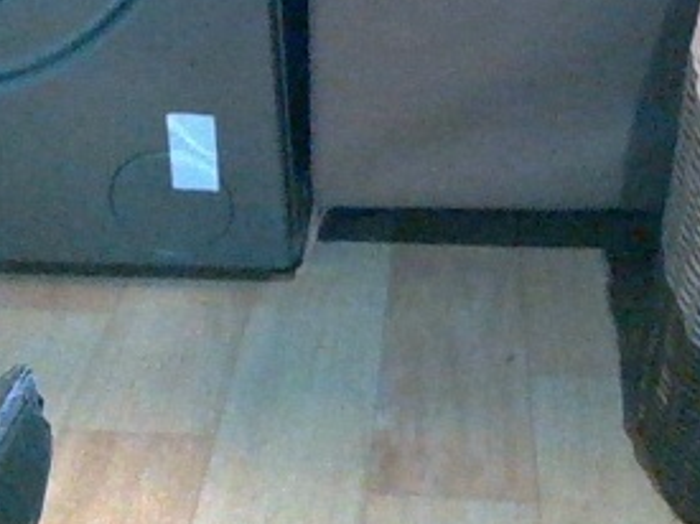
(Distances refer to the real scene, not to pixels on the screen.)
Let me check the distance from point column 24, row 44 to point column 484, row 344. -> About 46.9 centimeters
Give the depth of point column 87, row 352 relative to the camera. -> About 90.3 centimeters
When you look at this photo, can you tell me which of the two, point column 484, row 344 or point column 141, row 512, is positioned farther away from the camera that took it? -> Point column 484, row 344
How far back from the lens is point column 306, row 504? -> About 77.2 centimeters
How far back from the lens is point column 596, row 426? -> About 82.9 centimeters
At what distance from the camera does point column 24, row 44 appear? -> About 82.1 centimeters
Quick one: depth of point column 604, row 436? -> About 81.9 centimeters
